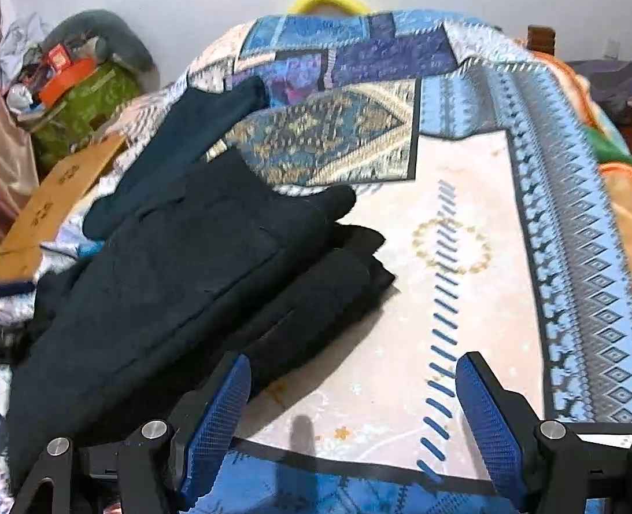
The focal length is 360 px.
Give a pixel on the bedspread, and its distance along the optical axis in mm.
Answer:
[477, 245], 223 mm

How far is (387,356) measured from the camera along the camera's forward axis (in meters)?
0.172

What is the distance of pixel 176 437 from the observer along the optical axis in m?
0.072

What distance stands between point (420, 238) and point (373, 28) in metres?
0.539

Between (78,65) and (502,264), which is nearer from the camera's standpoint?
(502,264)

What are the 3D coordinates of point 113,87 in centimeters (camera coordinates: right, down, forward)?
(-97.0, -79.4, 134.7)

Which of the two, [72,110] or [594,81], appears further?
[72,110]

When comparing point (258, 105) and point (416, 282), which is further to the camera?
point (258, 105)

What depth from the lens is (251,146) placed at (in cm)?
37.6

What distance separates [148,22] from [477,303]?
1.793m

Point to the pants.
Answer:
(200,268)

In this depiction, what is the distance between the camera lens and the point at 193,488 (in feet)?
0.210

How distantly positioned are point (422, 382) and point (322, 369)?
2.00 inches

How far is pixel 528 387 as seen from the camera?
15.6cm

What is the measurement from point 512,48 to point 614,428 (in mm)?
465

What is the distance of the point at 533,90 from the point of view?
31.5cm

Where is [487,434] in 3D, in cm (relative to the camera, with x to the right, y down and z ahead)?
(4.5, 4.7, 7.9)

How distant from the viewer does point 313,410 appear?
0.522ft

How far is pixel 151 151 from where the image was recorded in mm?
530
